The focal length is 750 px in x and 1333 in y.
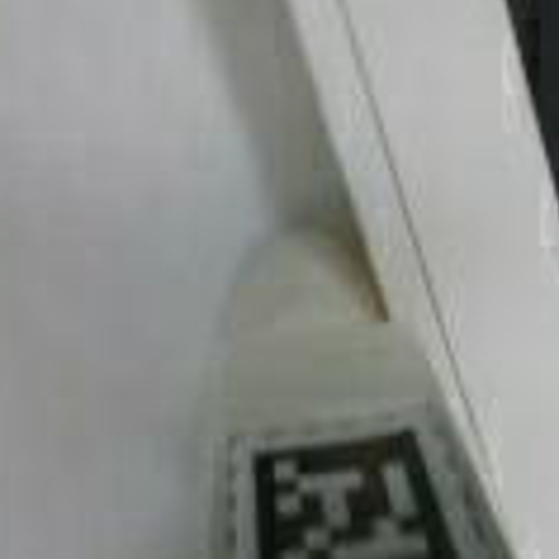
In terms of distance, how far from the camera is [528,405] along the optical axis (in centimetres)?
12.1

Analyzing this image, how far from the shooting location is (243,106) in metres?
0.139

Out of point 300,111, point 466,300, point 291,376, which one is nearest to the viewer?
point 291,376

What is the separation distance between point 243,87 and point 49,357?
0.158 feet

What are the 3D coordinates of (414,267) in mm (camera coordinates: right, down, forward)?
(21, -1, 117)

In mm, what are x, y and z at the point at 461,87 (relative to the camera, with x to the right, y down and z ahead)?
(27, -16, 112)

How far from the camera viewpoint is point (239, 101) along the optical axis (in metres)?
0.139

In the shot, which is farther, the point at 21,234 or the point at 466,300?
the point at 21,234

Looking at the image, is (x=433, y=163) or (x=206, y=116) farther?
(x=206, y=116)

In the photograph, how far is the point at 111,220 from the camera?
14.3 cm

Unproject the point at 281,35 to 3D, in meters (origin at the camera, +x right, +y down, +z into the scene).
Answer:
(0.000, -0.025, 0.137)

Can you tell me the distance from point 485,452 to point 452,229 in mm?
23

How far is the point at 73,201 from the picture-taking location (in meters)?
0.143

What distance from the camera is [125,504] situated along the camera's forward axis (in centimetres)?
15.2

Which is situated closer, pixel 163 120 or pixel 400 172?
pixel 400 172

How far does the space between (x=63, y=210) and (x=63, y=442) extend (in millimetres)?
27

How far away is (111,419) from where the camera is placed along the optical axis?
0.490 ft

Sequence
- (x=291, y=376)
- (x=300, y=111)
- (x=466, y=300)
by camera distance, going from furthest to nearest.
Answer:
(x=300, y=111) > (x=466, y=300) > (x=291, y=376)

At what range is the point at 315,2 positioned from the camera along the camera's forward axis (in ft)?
0.363

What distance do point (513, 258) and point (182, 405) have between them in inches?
2.63

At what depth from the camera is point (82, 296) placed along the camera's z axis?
5.73 inches
